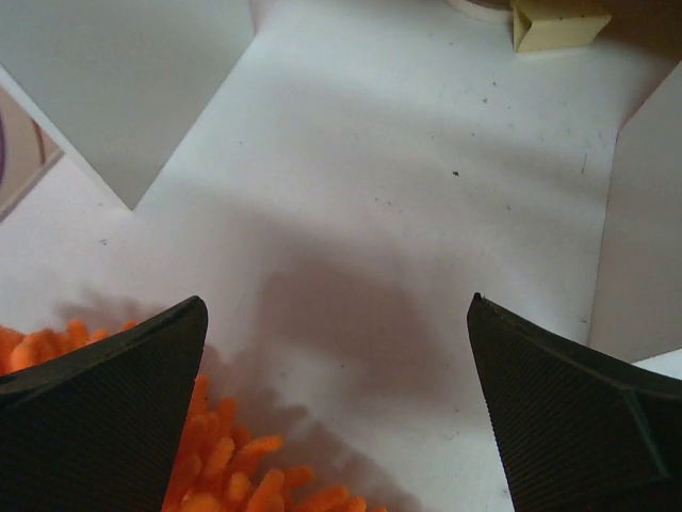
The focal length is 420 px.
Can you tell how much farther the camera is from pixel <459, 155> than from the fluffy bright-orange chenille duster at <240, 469>? Answer in centimetres. Reply in plain English.
In this image, pixel <459, 155> is behind the fluffy bright-orange chenille duster at <240, 469> by roughly 9.3 cm.
How far away does pixel <624, 429> sit from the point where this was shot? Answer in centimetres. Reply in plain English.
The depth of pixel <624, 429> is 6.4 cm.
How far off is pixel <152, 159> from whoever took this picture? Answer in centimetres. Reply in plain English.
From the viewpoint of this photo, pixel <152, 159> is 22.0 cm away.
How far back from the lens is pixel <459, 185>? Answer in centimetres. Reply in plain English.
Pixel <459, 185> is at a depth of 22.4 cm.
Which one is more distant from the lens: pixel <275, 121> or pixel <34, 460>? Reply in plain English.
Of pixel <275, 121> and pixel <34, 460>, the one with the larger depth is pixel <275, 121>.
